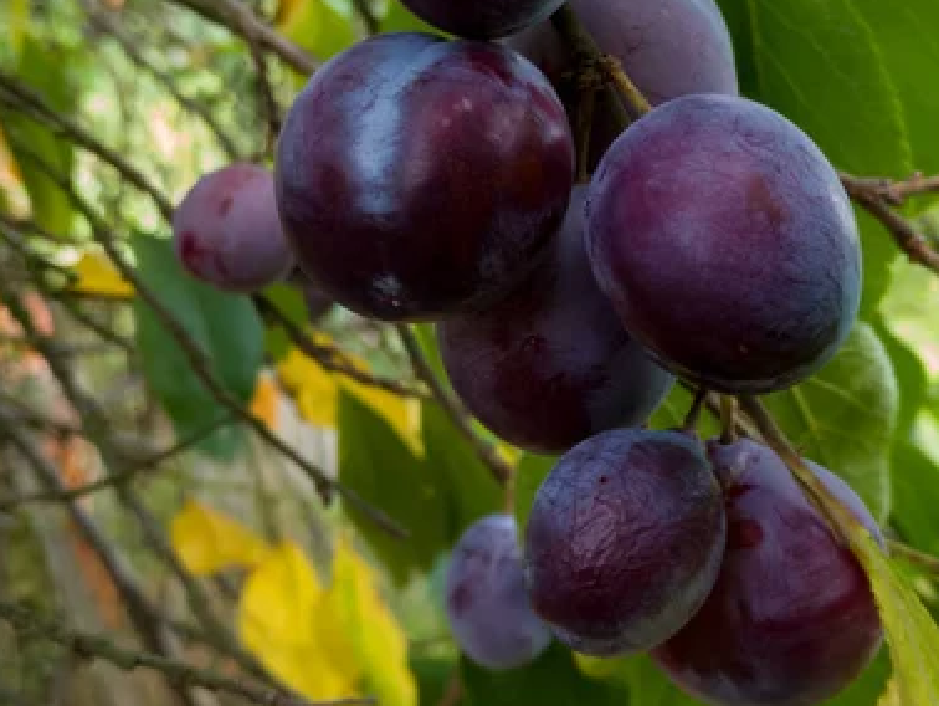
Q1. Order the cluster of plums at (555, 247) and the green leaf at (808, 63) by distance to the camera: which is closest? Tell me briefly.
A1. Going with the cluster of plums.

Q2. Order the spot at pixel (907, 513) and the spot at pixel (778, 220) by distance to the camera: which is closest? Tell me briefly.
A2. Going with the spot at pixel (778, 220).

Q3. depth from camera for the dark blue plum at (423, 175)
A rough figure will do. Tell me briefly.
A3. Somewhere near 10 inches.

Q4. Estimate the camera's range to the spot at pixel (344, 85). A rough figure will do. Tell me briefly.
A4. Close to 10 inches.

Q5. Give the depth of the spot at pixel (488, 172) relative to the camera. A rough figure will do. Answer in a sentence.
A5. It's 10 inches away.

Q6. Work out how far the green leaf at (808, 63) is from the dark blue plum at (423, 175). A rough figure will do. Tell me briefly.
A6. Roughly 5 inches.

